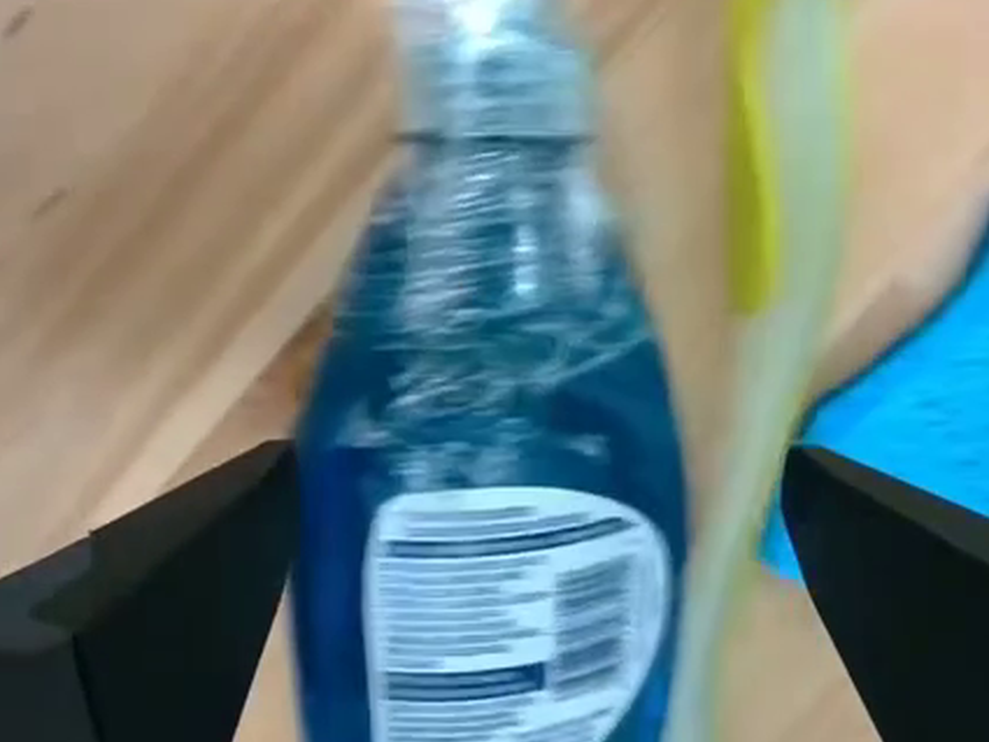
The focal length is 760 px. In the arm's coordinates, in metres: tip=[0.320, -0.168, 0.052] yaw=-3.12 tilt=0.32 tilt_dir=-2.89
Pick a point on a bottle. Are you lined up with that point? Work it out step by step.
Bottle: at (494, 529)
Spot straight below the gripper: (556, 482)
Gap right in the picture ~ -0.011 m
Gap up in the picture ~ -0.003 m
Picture right, in the arm's axes = (cos(yaw), sin(yaw)) = (cos(-3.12), sin(-3.12)) = (-1.000, -0.022)
Picture up, in the arm's axes = (-sin(yaw), cos(yaw)) = (0.022, -1.000)
Move = gap right * picture right + gap up * picture up = -0.011 * (-1.000, -0.022) + (-0.003) * (0.022, -1.000) = (0.011, 0.003) m
Target = tip + move = (0.320, -0.168) + (0.011, 0.003) = (0.331, -0.165) m
Distance to move = sqrt(0.011**2 + 0.003**2) = 0.011 m
Lined up (within 0.02 m)? 0.011 < 0.02, so yes
